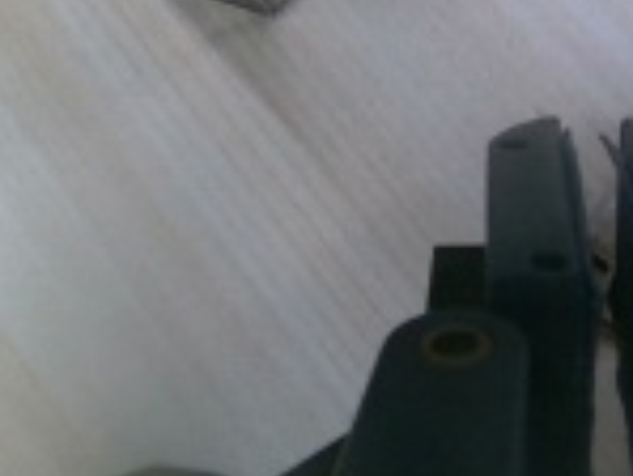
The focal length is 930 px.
Please compute the straight-line distance between the surface at (x=426, y=31) and the surface at (x=155, y=108). Answer in millimetres. ~39 millimeters
Relative to the camera, is the surface at (x=494, y=410) nearer than the surface at (x=426, y=31)? True or false? true
Compared with the surface at (x=554, y=142), is the surface at (x=261, y=214) closer to the camera? True or false? false
depth of the surface at (x=129, y=231)
Answer in millimetres. ~132 millimeters
please estimate depth for the surface at (x=388, y=129)
Answer in millimetres. ~119 millimeters
What's the distance to the surface at (x=155, y=108) from the camera position? Answer in millimetres. ~130 millimeters
